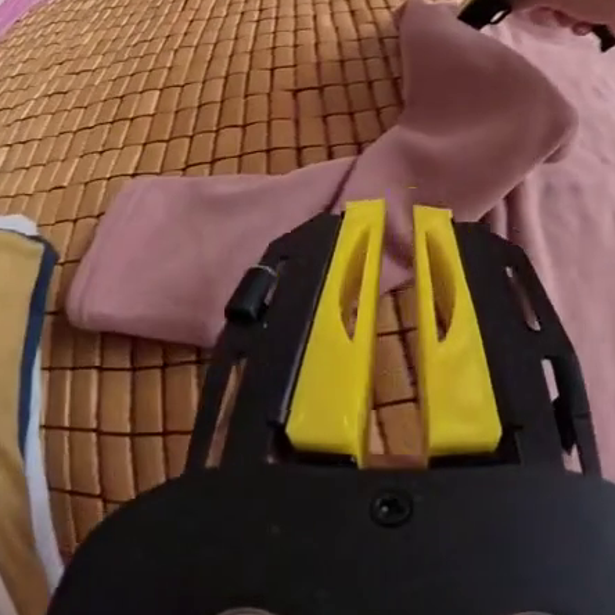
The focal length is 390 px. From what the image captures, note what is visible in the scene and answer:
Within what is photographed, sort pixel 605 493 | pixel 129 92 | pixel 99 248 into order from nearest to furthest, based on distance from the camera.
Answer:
pixel 605 493 < pixel 99 248 < pixel 129 92

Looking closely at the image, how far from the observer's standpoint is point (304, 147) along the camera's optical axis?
0.27 meters

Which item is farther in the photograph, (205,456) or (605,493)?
(205,456)

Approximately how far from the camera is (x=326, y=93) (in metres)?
0.30

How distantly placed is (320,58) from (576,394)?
1.177 feet

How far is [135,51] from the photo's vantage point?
37.4 centimetres

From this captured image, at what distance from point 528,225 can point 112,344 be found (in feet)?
0.87

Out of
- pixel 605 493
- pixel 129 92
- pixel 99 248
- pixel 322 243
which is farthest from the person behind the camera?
pixel 129 92

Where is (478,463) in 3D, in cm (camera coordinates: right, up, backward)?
(2.8, -2.9, -6.4)

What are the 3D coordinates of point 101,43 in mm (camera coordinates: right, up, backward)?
(-289, 309, -402)

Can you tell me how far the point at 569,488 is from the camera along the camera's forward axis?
49 millimetres

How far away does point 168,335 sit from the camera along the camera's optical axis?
0.726 ft

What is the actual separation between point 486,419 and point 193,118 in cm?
32.6

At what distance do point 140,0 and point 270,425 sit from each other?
0.66m

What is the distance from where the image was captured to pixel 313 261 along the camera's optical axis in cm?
9.9

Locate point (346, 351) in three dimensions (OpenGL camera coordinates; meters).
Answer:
(0.008, -0.009, -0.081)

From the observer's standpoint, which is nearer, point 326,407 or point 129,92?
point 326,407

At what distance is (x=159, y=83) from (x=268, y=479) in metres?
0.39

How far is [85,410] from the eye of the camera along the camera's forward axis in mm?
217

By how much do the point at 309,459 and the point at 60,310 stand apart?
0.24m

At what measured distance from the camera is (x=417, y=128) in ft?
0.81

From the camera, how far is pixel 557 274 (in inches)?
7.82

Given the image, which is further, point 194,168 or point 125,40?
point 125,40
